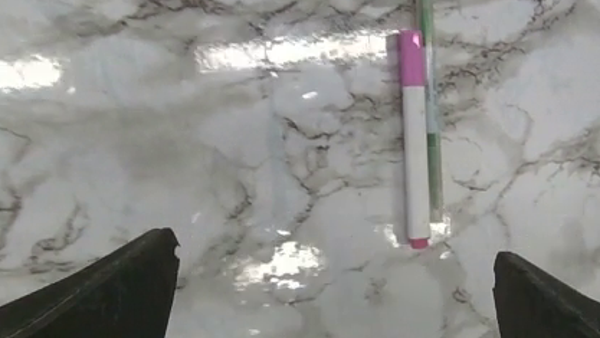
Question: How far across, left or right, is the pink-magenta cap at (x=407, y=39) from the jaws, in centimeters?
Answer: 3.5 cm to the right

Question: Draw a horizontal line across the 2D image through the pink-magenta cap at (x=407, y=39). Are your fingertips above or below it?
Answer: below

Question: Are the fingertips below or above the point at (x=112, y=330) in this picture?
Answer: above

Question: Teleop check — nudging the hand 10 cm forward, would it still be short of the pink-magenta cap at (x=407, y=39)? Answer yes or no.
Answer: yes

